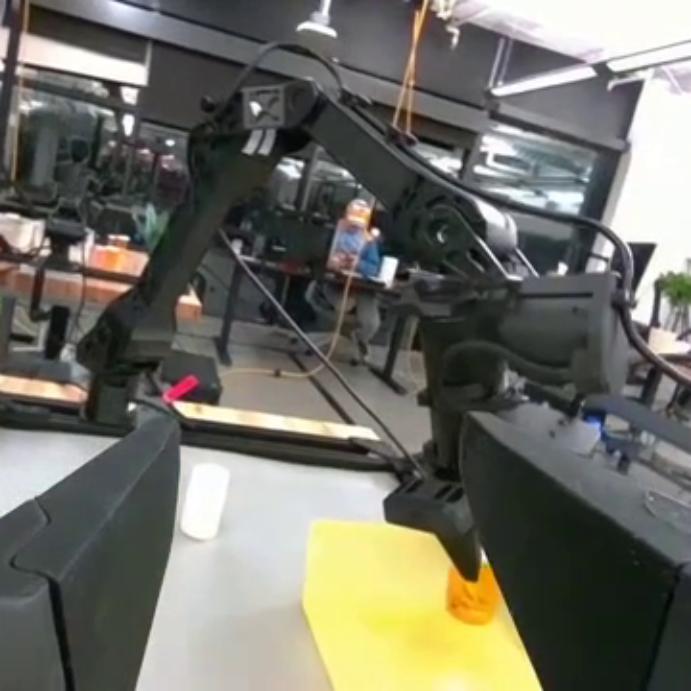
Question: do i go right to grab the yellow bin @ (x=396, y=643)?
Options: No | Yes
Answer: Yes

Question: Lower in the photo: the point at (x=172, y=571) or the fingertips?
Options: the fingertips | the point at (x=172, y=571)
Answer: the point at (x=172, y=571)

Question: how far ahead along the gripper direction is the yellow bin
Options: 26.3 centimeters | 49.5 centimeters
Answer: 26.3 centimeters

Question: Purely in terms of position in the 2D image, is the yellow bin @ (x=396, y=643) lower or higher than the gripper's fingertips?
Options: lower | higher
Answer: lower

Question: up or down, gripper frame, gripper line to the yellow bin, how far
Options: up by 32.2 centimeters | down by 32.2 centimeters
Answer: down by 32.2 centimeters

